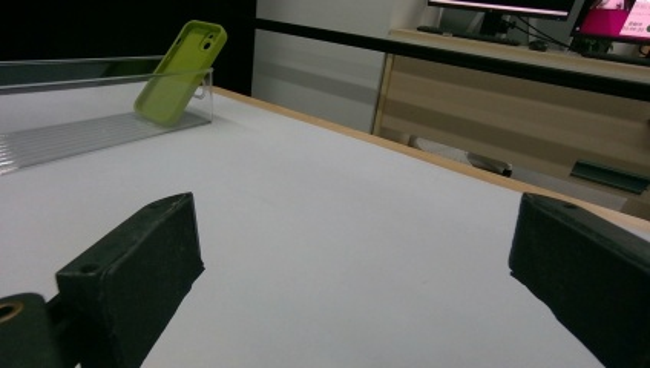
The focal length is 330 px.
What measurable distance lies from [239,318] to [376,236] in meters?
0.13

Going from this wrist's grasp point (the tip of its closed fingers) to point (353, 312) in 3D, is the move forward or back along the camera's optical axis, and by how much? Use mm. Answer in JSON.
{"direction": "forward", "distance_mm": 91}

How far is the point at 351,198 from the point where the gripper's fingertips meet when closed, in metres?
0.22

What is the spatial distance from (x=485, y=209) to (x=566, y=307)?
0.938ft

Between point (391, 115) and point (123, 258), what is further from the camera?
point (391, 115)

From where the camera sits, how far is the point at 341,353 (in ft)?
0.58

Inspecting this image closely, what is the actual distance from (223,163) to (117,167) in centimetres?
10.0

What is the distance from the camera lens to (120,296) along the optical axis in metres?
0.06

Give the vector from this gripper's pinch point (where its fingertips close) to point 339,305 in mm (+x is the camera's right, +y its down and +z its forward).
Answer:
(1, 69, 94)

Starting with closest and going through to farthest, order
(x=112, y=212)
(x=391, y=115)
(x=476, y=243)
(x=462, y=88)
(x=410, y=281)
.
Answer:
(x=410, y=281)
(x=112, y=212)
(x=476, y=243)
(x=462, y=88)
(x=391, y=115)

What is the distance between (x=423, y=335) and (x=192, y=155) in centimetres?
29.4

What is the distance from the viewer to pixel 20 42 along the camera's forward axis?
36.81 inches

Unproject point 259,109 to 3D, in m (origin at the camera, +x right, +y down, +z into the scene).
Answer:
(-0.106, -0.122, 0.549)

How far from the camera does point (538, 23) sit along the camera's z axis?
1.73 metres

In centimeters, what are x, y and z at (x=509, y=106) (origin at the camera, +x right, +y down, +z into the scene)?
(70.7, -29.4, 126.4)

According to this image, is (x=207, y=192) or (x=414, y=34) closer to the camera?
(x=207, y=192)

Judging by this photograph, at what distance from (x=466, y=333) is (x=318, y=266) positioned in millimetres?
102

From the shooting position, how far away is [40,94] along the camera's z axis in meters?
0.29

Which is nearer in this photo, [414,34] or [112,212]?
[112,212]

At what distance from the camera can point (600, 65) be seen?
1.05 metres

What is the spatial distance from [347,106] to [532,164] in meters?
0.82

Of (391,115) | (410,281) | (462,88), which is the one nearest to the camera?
(410,281)

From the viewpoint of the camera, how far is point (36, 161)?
0.31m

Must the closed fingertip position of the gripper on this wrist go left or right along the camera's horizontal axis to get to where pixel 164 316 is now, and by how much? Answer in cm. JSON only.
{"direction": "left", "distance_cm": 4.5}

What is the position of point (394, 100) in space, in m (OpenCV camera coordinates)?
(0.318, -0.377, 1.506)

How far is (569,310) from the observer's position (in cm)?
7.6

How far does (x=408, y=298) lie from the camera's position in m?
0.22
